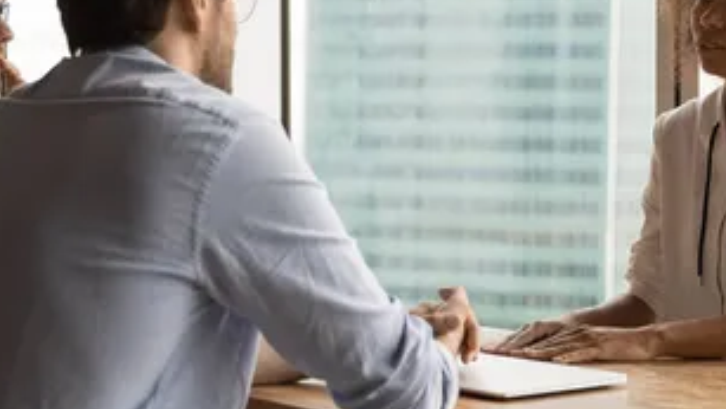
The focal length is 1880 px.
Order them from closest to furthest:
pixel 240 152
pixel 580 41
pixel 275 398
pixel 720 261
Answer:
pixel 240 152 < pixel 275 398 < pixel 720 261 < pixel 580 41

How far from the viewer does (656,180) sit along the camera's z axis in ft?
10.2

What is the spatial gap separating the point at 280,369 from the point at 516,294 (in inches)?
76.9

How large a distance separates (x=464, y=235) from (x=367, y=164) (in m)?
0.39

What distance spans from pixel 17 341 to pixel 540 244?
7.78ft

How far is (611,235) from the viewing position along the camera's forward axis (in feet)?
12.8

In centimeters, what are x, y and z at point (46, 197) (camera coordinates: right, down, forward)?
(-30, -1, 180)

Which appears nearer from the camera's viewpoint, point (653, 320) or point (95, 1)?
point (95, 1)

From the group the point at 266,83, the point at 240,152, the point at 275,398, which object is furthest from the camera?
the point at 266,83

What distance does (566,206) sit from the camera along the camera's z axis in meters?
3.98

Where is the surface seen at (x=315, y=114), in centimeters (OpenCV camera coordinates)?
(-12, -23, 473)

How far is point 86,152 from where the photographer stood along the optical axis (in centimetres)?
181

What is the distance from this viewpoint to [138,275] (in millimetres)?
1785

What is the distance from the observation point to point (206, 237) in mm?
1791

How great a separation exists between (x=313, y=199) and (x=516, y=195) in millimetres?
2308

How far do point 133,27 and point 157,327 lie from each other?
323 mm

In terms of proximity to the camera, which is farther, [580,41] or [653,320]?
[580,41]

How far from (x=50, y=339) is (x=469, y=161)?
2531 mm

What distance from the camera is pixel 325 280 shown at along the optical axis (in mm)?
1823

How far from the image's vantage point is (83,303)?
1783 mm

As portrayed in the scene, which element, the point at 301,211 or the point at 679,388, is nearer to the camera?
the point at 301,211

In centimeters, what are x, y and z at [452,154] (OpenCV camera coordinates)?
(21, -11, 429)

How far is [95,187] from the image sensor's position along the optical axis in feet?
5.89
